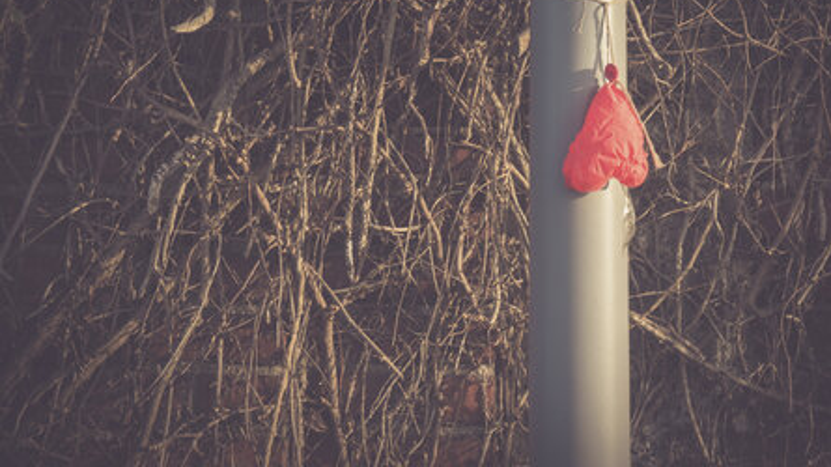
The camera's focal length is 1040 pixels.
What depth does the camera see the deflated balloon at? 108.4 centimetres
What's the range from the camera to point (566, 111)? 112.0 centimetres
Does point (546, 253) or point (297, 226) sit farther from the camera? point (297, 226)
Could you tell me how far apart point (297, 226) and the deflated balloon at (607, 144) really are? 58.8 centimetres
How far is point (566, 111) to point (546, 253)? 15.5 centimetres
